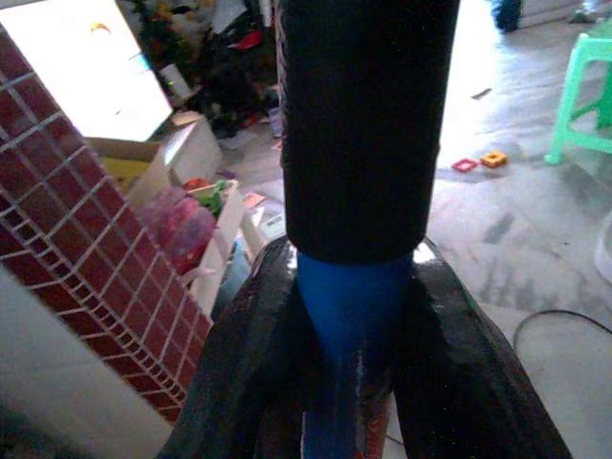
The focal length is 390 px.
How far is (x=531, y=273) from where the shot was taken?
1.020m

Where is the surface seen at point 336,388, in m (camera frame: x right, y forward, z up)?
(0.006, 0.072, -0.031)

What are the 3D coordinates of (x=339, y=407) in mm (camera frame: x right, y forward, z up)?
(6, 74, -35)

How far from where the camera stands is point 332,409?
0.075m

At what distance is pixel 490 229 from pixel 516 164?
0.348 metres

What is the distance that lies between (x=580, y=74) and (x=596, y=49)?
7.4 cm

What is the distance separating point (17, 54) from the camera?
449 millimetres

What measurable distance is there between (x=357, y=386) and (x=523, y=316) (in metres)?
1.026

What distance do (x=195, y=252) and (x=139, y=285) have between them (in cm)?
28.8

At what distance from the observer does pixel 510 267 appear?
3.458 ft

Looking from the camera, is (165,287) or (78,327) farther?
(165,287)

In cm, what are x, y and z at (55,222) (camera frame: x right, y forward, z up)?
(-28.7, 44.3, 0.2)

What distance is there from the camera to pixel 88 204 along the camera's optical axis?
19.68 inches

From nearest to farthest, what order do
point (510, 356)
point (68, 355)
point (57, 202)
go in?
point (510, 356)
point (57, 202)
point (68, 355)

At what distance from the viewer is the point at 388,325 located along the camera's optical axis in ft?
0.221

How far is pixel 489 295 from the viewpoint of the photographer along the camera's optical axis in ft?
3.317

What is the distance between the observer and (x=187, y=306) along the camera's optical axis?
670 millimetres

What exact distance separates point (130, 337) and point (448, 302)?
0.539 meters

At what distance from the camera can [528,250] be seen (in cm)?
107.8

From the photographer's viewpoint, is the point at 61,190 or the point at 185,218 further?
the point at 185,218

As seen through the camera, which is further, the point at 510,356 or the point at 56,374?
the point at 56,374

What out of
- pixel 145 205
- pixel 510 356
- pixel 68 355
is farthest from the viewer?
pixel 145 205
